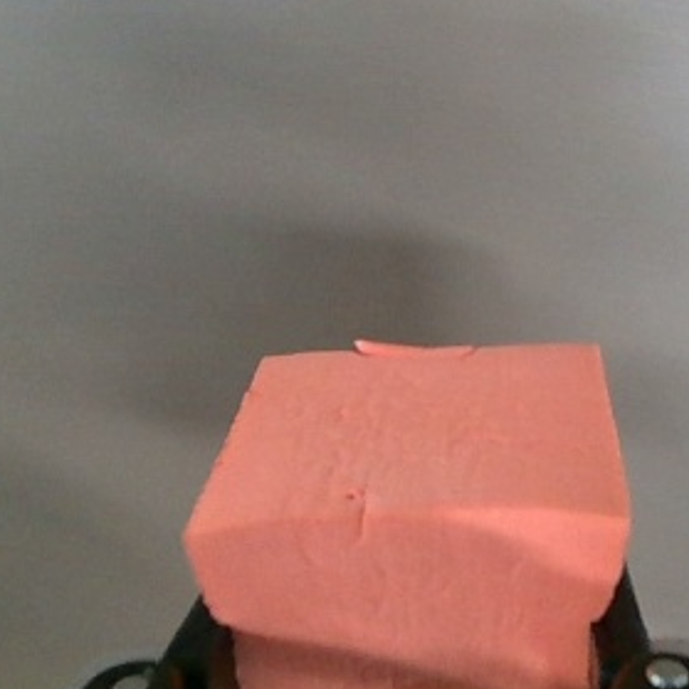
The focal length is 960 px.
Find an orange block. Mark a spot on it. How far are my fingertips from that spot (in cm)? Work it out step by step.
Where the fingertips would meet: at (424, 593), depth ≈ 16.4 cm
Orange block: at (408, 537), depth ≈ 12.1 cm
Ahead = object depth − fingertip depth = 12.1 − 16.4 = -4.3 cm
Right of the fingertips ≈ 0.1 cm
Down from the fingertips ≈ -2.3 cm
Distance = √(ahead² + right² + down²) = √((-4.3)² + 0.1² + (-2.3)²) = 4.9 cm
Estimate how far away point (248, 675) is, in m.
0.132
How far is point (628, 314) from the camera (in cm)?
25.2
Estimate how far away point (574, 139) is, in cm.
24.6
